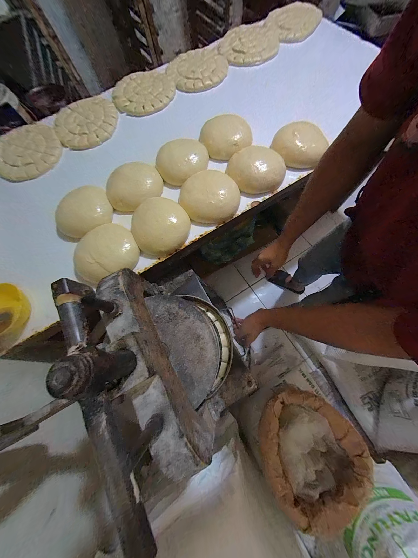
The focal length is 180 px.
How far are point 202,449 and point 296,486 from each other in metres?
0.444

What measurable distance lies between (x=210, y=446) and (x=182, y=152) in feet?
2.799

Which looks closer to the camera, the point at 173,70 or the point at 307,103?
the point at 173,70

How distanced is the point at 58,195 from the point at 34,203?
0.117m

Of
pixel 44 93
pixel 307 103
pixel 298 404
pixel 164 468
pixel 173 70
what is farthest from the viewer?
pixel 44 93

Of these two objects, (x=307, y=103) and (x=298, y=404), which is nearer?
(x=298, y=404)

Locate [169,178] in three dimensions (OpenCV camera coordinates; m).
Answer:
(-0.148, -0.376, 0.689)

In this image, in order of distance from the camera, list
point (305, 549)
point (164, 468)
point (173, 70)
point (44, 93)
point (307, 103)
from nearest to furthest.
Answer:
point (164, 468) < point (305, 549) < point (173, 70) < point (307, 103) < point (44, 93)

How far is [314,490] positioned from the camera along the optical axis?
0.520 metres

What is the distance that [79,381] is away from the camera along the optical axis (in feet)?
0.580

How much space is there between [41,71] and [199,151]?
5.211 ft

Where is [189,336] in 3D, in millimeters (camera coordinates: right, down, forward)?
(-48, 142, 454)

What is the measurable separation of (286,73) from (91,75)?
5.356 ft

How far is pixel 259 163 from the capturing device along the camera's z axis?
25.14 inches

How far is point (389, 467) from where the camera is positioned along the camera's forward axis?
2.456ft

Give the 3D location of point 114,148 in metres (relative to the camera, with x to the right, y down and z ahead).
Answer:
(-0.463, -0.639, 0.898)

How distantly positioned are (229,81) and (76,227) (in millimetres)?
1009

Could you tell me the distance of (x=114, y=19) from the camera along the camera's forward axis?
1.380 metres

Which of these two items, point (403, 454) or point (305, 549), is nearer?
point (305, 549)

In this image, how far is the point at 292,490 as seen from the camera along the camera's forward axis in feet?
1.706

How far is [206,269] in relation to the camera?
1.185 m

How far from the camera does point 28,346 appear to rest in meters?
0.584

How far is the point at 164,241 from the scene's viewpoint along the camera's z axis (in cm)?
59.6
